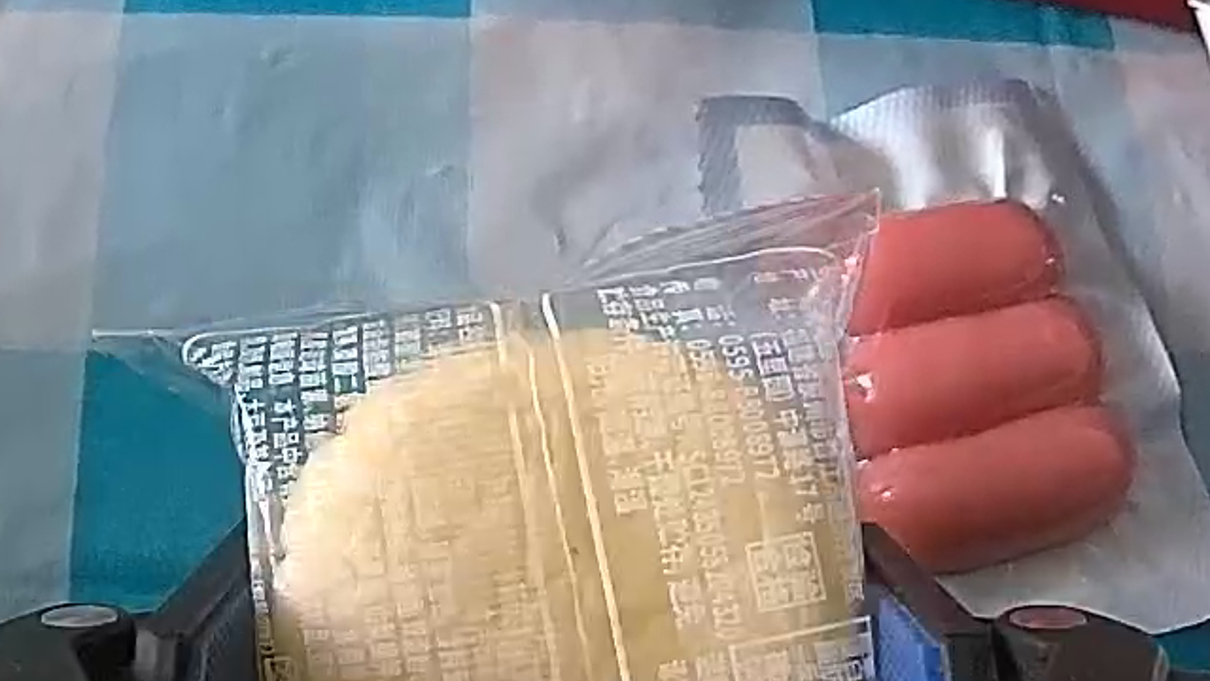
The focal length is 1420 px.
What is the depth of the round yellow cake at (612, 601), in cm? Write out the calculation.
Physical span ~ 5.6 cm
Endpoints: (268, 668), (860, 554)
Span in pixels = sqrt((860 - 268)**2 + (668 - 554)**2) = 603 px
Distance from the camera = focal length * physical span / span in pixels = 1420 * 5.6 / 603 = 13.2 cm
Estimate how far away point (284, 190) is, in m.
0.208
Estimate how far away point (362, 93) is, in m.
0.216
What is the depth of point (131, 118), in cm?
21.0
